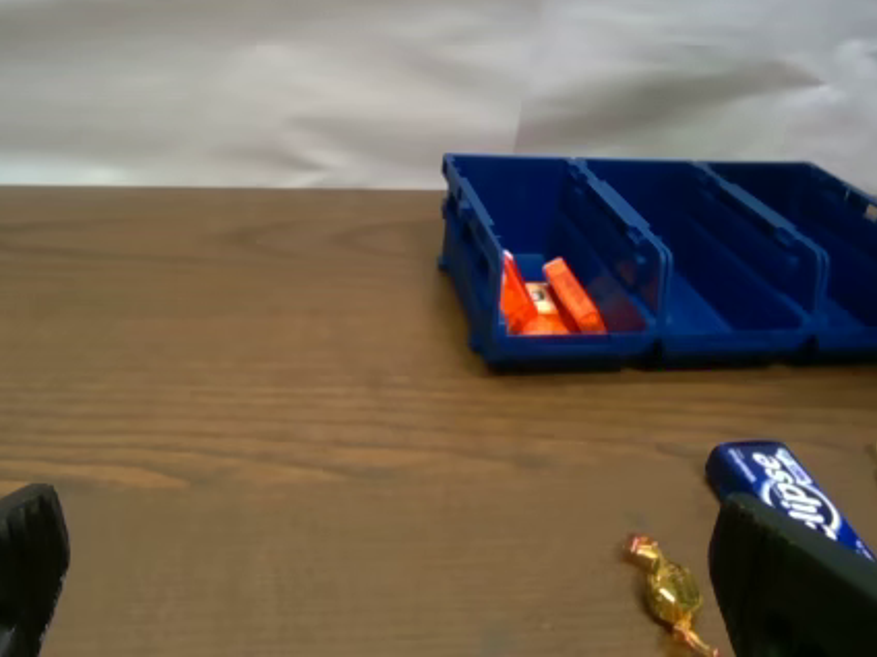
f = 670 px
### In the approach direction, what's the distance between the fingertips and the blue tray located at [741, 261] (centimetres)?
35.5 centimetres.

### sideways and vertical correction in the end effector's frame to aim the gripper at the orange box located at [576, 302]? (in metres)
0.106 metres to the right, 0.122 metres down.

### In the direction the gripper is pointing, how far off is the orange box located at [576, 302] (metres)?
0.308 metres.

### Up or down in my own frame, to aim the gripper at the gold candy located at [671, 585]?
Down.

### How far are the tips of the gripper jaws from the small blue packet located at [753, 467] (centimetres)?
28.9 centimetres.

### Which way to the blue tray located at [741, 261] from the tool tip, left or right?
Right.

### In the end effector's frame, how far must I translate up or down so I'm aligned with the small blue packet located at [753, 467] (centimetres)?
14.4 centimetres down.

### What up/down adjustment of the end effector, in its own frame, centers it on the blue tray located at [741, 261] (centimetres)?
11.2 centimetres down.

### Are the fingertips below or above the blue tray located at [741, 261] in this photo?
Below.

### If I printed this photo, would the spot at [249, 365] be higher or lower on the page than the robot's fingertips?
Higher.

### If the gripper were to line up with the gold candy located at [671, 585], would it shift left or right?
Right.

